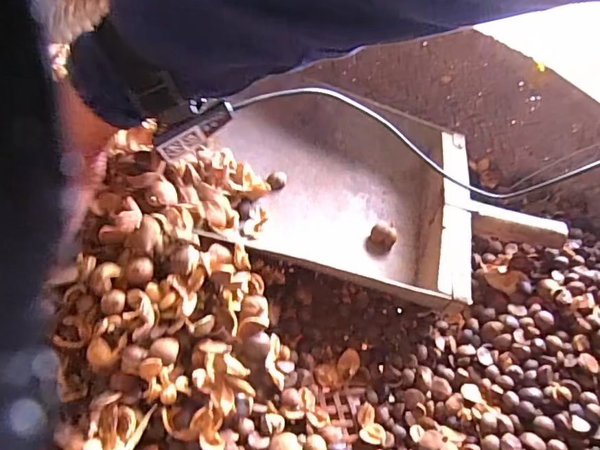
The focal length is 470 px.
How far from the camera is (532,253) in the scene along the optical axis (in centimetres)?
53.8

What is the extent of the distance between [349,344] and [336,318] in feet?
0.092

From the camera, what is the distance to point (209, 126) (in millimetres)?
378

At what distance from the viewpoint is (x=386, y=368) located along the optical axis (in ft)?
1.499

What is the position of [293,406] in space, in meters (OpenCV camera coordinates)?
(-0.005, 0.152, 0.391)

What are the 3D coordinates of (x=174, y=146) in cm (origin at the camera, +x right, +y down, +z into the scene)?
(-10.1, -6.3, 37.7)

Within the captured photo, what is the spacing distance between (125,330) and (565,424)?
14.73 inches

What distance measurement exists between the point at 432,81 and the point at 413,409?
433 mm

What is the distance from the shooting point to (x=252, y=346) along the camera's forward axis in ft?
1.271

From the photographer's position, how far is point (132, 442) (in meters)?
0.340

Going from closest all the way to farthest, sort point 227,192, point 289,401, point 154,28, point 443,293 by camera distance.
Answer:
1. point 154,28
2. point 289,401
3. point 443,293
4. point 227,192

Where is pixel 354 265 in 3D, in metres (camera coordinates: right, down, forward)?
(0.059, 0.044, 0.508)

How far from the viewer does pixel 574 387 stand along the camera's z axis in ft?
1.374

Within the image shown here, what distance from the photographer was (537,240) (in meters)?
0.510

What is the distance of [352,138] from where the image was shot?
60.9 cm

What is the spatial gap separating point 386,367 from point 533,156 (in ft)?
1.253

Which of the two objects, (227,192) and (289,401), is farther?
(227,192)

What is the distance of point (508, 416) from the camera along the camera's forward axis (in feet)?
1.347

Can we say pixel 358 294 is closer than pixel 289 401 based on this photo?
No

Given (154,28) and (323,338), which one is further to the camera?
(323,338)

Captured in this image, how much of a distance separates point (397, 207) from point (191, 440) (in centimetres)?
34.5

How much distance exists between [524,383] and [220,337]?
28.1 centimetres

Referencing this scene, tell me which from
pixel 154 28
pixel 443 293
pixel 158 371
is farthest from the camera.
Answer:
pixel 443 293
